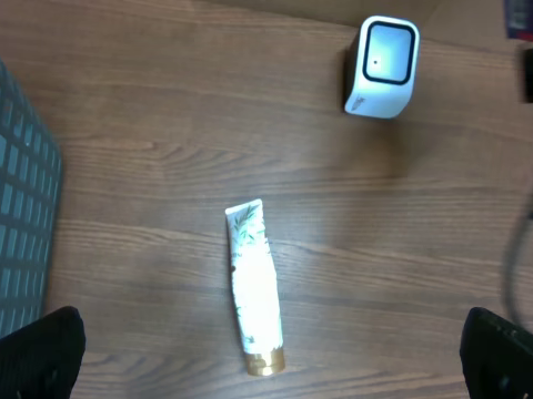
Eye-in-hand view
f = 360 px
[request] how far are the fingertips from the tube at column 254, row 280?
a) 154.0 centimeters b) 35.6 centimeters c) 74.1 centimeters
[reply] b
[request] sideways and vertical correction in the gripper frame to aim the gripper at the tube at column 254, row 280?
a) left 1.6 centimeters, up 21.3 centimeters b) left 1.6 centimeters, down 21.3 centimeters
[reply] b
